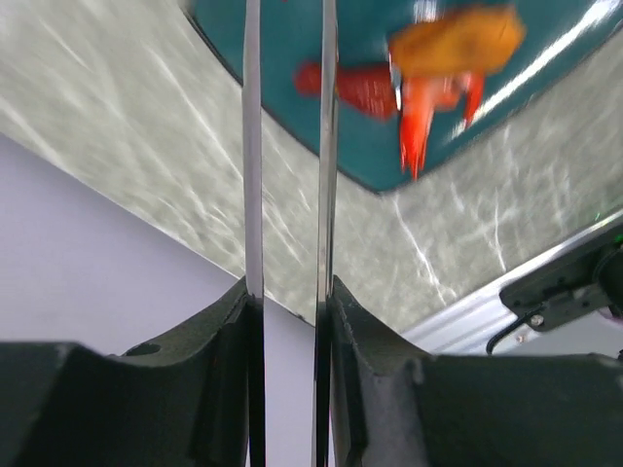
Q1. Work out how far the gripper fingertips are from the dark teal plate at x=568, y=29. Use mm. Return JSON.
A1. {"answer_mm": 195}

